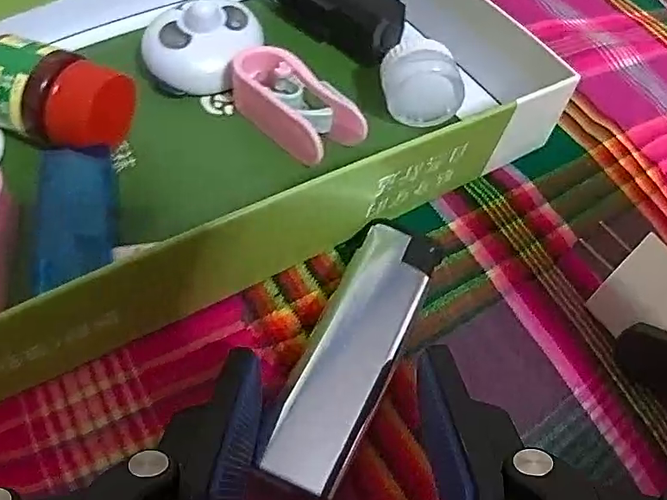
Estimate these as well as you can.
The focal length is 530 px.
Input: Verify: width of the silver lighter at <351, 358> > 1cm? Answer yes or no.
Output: yes
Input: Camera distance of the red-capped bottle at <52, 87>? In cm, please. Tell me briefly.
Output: The camera sees the red-capped bottle at <52, 87> at a depth of 13.7cm.
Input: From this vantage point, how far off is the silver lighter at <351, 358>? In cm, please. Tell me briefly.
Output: Along the camera's viewing axis, the silver lighter at <351, 358> is 12.4cm out.
